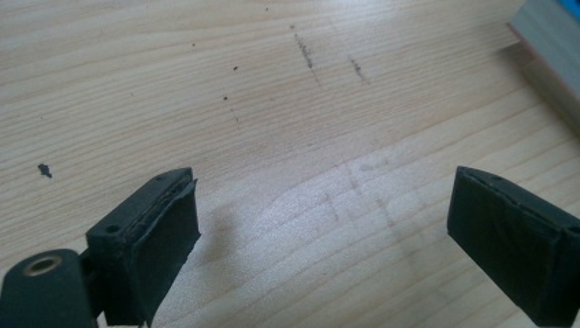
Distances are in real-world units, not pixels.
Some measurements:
How far is pixel (363, 49) away from pixel (368, 308)? Roughly is fine.

12 cm

camera distance: pixel (14, 96) less than pixel (412, 308)? Yes or no?

no

Please report the distance between the lens and pixel (252, 297). Roughly is fine.

11 cm

Report the point-to-point distance between pixel (412, 308) and pixel (252, 297). Roughly is fine.

6 cm

Give me the depth of pixel (199, 60). Roughly is fine.

15 cm

Is the separation between pixel (368, 308) and the camera under 6 cm? Yes or no?

no

I want to know how far pixel (363, 49) is from the camera. Roughly is fine.

15 cm

